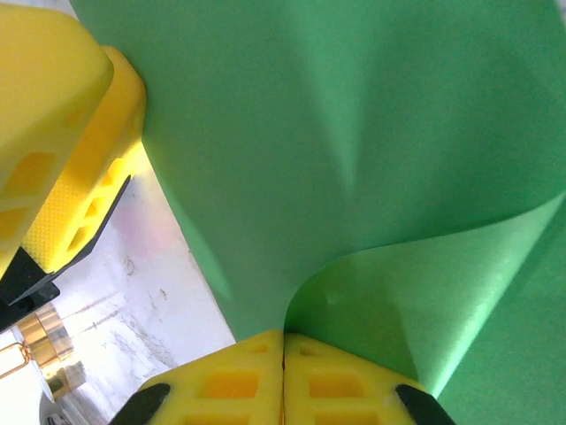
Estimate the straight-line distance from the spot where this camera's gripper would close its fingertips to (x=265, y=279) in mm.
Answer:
20

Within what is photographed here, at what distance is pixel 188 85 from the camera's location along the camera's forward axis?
8.5 centimetres

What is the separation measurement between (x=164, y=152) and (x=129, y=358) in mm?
158

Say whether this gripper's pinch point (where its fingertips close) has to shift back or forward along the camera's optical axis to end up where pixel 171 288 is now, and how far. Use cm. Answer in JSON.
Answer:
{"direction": "forward", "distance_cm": 3.9}

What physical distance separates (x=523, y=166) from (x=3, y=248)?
0.295 feet

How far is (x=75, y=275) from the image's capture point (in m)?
0.22

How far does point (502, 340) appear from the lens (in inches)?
2.41

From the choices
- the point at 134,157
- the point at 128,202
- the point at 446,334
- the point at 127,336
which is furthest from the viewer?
the point at 127,336

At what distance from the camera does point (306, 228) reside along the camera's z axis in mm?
75

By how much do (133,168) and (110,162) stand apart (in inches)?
0.87

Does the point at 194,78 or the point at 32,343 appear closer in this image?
the point at 194,78

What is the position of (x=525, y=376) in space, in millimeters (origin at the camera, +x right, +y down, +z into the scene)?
(43, 29, 61)

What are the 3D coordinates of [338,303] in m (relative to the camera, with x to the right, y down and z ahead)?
(0.012, 0.019, 0.076)

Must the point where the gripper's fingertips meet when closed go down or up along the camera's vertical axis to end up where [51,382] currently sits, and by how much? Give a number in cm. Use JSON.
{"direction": "down", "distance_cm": 17.1}

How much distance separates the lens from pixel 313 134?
0.215 feet

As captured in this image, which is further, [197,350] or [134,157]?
[197,350]

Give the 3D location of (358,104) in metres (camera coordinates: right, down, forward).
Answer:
(0.013, -0.018, 0.058)

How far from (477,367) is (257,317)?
5.6cm

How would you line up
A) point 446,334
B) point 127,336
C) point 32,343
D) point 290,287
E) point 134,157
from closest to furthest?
1. point 446,334
2. point 290,287
3. point 134,157
4. point 127,336
5. point 32,343

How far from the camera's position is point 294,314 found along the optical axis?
3.41 inches

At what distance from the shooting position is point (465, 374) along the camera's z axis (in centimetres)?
6.8

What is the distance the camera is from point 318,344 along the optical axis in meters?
0.08

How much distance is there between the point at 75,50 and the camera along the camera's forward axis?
0.06 m

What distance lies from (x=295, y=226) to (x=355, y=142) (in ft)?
0.08

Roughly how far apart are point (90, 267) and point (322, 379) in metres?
0.17

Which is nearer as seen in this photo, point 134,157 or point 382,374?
point 382,374

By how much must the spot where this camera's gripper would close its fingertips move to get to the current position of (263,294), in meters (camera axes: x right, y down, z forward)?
(-0.006, -0.015, 0.001)
